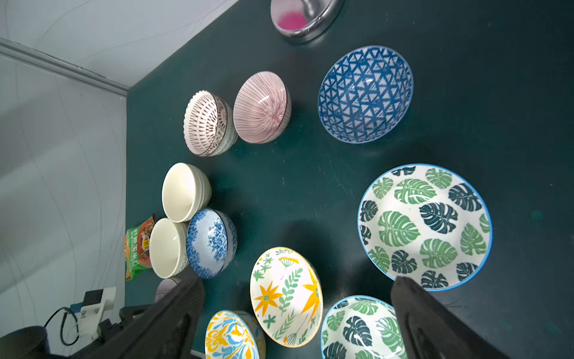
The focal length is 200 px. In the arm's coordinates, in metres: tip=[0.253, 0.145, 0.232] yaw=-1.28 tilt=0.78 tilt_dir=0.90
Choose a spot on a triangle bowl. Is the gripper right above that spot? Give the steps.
Triangle bowl: pixel (364, 93)
Spot straight below the gripper: (360, 242)
Offset right in the picture ≈ 0.009 m
Offset up in the picture ≈ 0.191 m
Picture right, in the arm's axes = (cos(yaw), sin(yaw)) = (cos(-1.28), sin(-1.28)) = (0.287, -0.958)
Picture up, in the arm's axes = (-sin(yaw), cos(yaw)) = (0.958, 0.287)
Move = offset right × picture right + offset up × picture up = 0.009 × (0.287, -0.958) + 0.191 × (0.958, 0.287) = (0.186, 0.046) m
New position = tip + move = (0.253, 0.145) + (0.186, 0.046) = (0.439, 0.191) m
Distance to move = √(0.186² + 0.046²) = 0.192 m
Lined up (within 0.02 m)? 0.192 ≥ 0.02, so no
